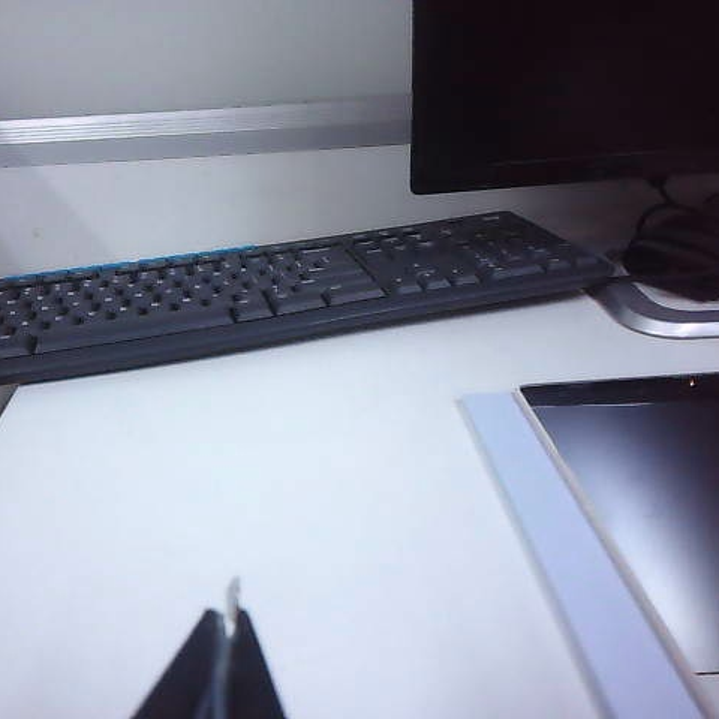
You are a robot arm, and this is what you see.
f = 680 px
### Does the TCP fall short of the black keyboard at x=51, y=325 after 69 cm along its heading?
no

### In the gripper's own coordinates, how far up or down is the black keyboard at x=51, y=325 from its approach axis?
down 9.6 cm

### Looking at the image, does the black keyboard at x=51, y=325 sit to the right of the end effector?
no

